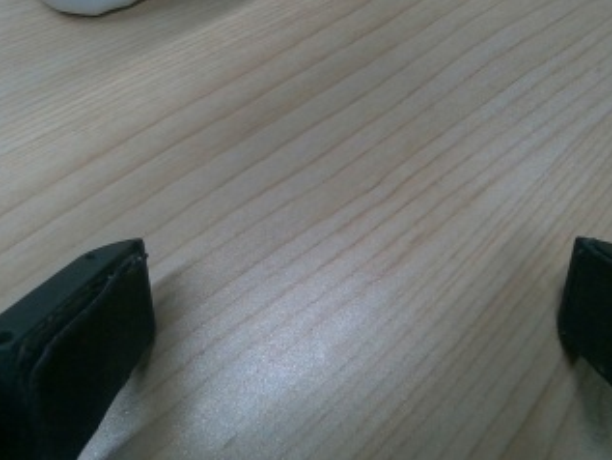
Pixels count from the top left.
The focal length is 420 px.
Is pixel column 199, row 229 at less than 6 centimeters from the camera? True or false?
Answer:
false
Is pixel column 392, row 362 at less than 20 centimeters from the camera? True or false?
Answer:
true
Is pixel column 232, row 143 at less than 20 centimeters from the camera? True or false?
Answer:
true
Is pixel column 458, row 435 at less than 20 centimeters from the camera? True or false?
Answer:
true
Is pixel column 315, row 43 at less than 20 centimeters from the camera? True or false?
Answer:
true
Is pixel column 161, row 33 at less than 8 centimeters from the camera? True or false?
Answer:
false
